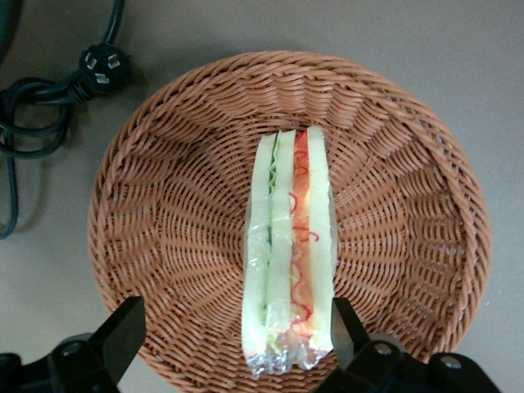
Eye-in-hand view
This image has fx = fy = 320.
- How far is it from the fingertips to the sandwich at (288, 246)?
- ~0.043 m
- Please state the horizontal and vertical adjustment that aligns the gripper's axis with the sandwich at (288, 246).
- right: 0.027 m, up: 0.022 m
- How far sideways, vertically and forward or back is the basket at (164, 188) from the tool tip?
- left: 0.073 m, up: 0.044 m, forward: 0.119 m
